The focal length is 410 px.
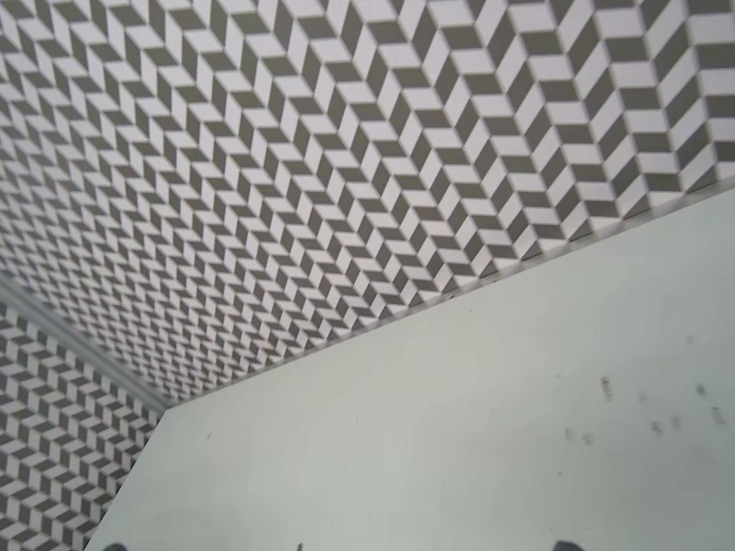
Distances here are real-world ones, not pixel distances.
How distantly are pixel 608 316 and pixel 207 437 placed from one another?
59.1 centimetres

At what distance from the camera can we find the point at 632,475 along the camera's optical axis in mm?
246

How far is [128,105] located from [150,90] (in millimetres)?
39

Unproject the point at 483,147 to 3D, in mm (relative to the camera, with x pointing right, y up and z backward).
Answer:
(110, 111, -423)

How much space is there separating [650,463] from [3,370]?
931 millimetres

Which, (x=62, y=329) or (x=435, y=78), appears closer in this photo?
(x=435, y=78)

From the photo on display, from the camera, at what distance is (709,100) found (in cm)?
37.2

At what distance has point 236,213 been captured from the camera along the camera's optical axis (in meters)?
0.521

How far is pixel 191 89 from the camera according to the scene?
438mm

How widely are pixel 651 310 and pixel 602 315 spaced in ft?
0.104

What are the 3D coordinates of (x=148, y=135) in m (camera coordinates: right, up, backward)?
(-0.256, 0.150, -0.479)

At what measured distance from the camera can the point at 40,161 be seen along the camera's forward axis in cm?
53.1

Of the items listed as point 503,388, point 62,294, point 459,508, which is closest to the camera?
point 459,508

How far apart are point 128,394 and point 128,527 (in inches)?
11.38

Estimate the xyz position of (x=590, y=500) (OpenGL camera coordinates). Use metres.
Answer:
(0.136, -0.131, -0.250)

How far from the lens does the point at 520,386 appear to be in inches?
13.36

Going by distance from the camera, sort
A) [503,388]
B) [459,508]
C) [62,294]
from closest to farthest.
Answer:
[459,508]
[503,388]
[62,294]

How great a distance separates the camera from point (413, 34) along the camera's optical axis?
0.379 meters

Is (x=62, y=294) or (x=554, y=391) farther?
(x=62, y=294)

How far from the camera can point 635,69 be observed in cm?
36.9

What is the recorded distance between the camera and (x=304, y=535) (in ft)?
1.203

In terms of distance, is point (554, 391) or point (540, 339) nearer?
point (554, 391)

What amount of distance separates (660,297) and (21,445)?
0.931m
